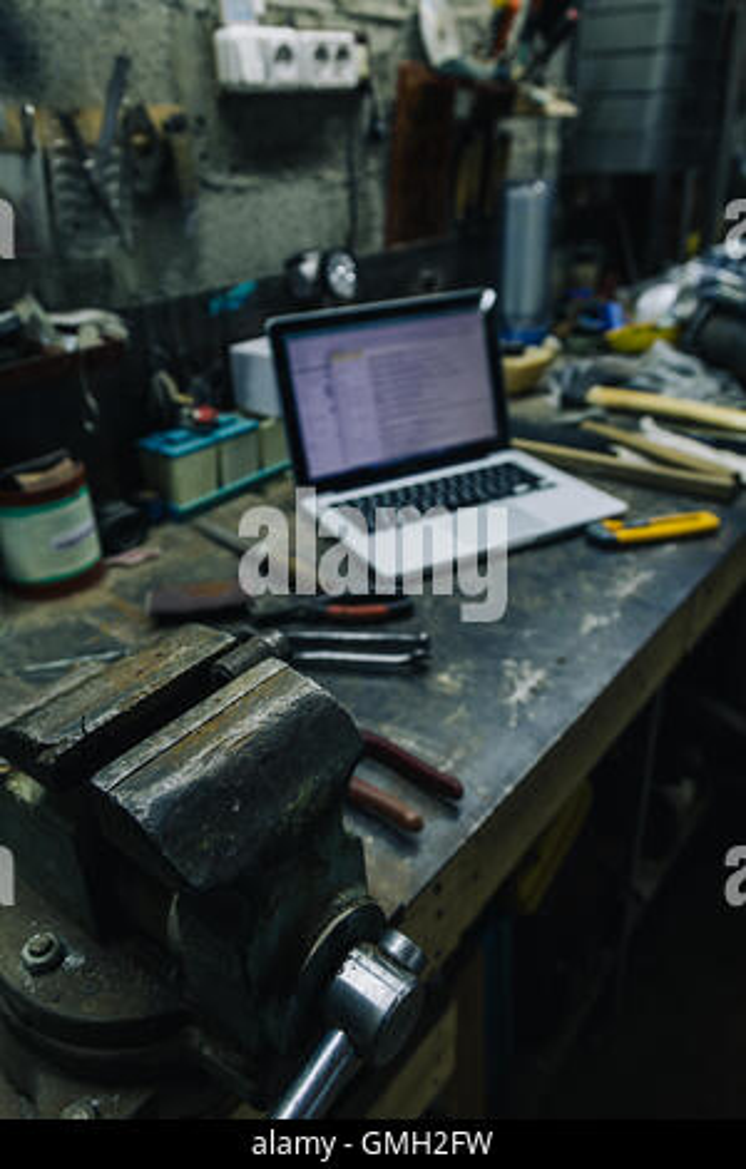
1. From where the camera stands, is the pliers at [351, 650] or the open laptop at [416, 434] closer?
The pliers
2. How far is the open laptop at [416, 434] from the pliers at [351, 650]? (in feet)
1.3 ft
3. narrower than 3 ft, the open laptop at [416, 434]?
Yes
4. Along the viewing direction, how far away is the laptop keyboard at [453, 491]? (in feet)
4.4 ft
5. What's the physical length of the laptop keyboard at [453, 491]? (in feet)
0.8 ft
